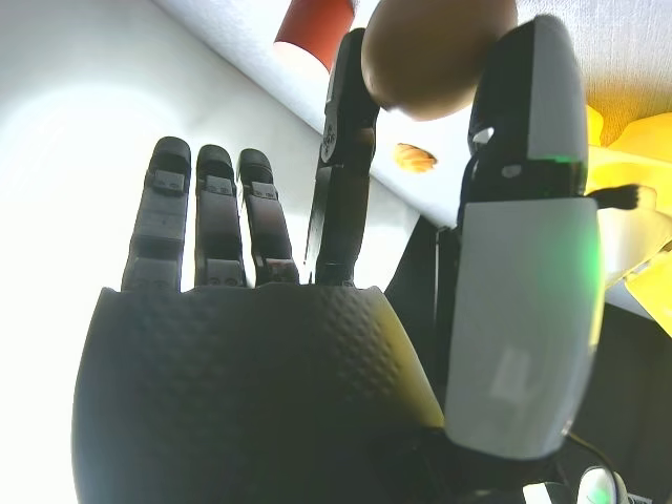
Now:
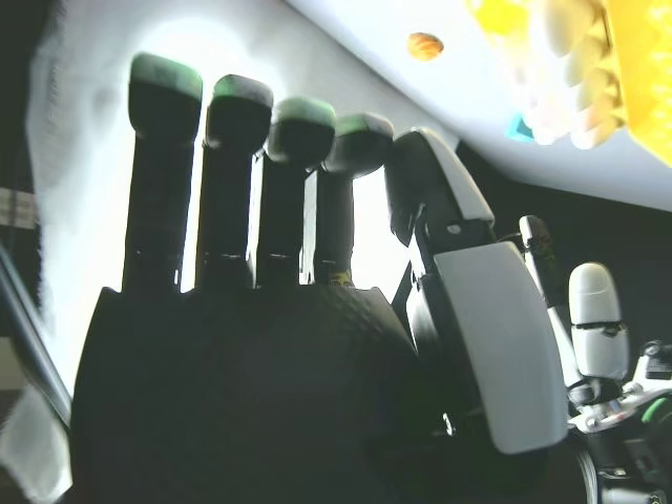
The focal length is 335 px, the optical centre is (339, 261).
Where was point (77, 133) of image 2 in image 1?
out of view
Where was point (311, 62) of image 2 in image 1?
[270, 142]
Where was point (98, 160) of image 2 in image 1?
out of view
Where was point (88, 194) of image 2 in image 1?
out of view
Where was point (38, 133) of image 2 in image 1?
out of view
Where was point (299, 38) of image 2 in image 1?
[257, 113]
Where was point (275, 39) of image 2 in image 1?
[225, 114]
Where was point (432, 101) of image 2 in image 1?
[403, 187]
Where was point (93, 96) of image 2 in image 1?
out of view
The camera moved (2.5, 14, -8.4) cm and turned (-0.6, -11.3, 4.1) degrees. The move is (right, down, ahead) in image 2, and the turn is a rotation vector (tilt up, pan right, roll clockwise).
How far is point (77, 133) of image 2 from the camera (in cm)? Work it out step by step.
Same point in image 1: out of view, so can't triangulate
Depth by eye ≈ 31.4 cm
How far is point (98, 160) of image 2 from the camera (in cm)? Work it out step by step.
Same point in image 1: out of view, so can't triangulate
Depth by eye ≈ 32.9 cm
